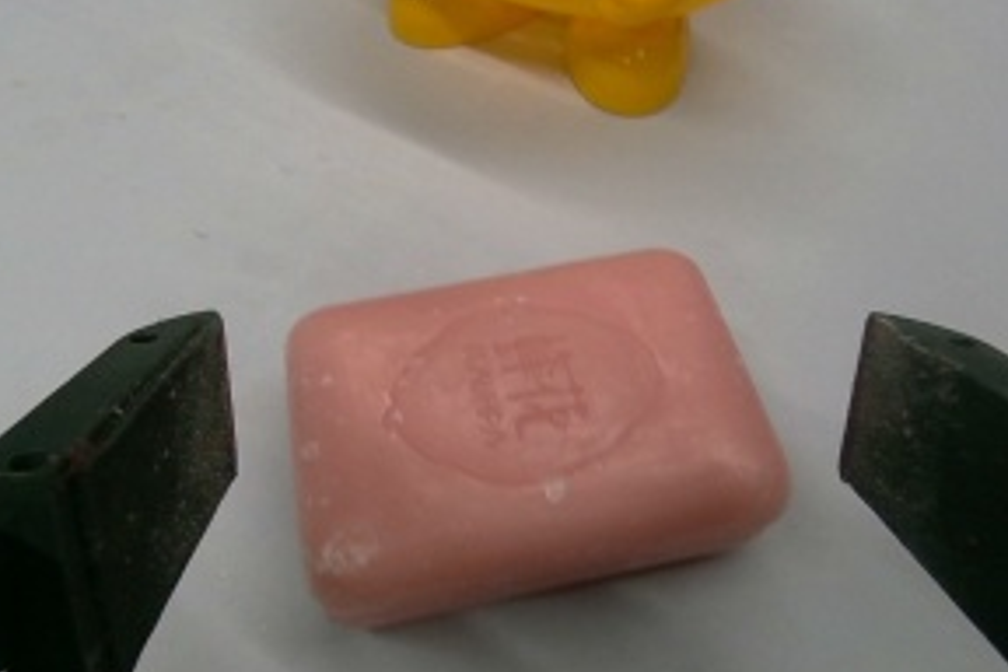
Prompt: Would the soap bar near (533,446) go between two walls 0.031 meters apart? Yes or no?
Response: no

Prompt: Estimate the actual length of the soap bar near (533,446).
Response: 74 millimeters, roughly.

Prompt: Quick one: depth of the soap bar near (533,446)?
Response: About 118 millimeters.

